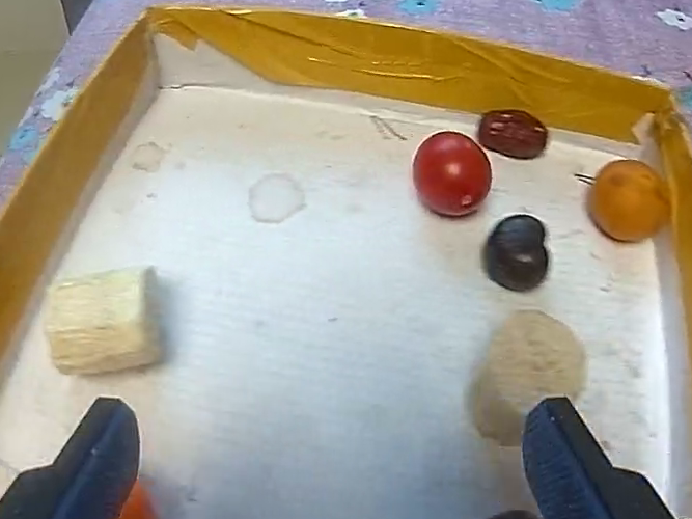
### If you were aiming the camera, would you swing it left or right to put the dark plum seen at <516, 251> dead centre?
Right.

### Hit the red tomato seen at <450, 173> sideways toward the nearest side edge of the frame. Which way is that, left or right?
Right.

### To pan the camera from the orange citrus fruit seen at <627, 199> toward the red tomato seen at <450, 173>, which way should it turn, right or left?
Left.

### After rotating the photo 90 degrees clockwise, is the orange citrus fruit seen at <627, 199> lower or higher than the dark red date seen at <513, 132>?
Lower.

